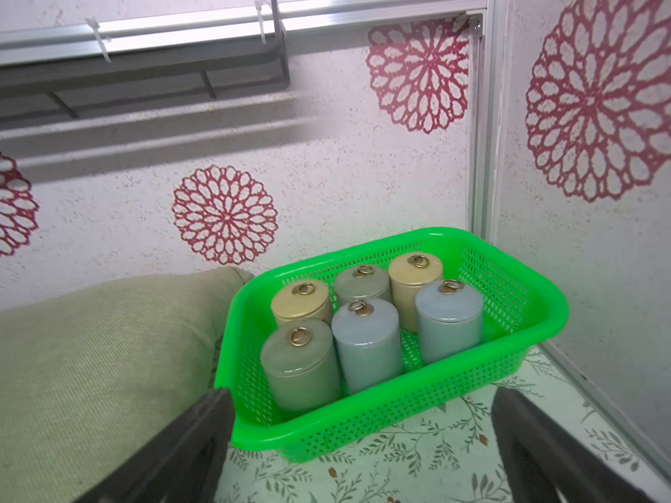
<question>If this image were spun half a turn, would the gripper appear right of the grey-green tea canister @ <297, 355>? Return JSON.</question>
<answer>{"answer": "no"}</answer>
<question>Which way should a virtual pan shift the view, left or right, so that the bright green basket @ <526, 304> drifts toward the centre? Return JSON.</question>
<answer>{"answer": "right"}</answer>
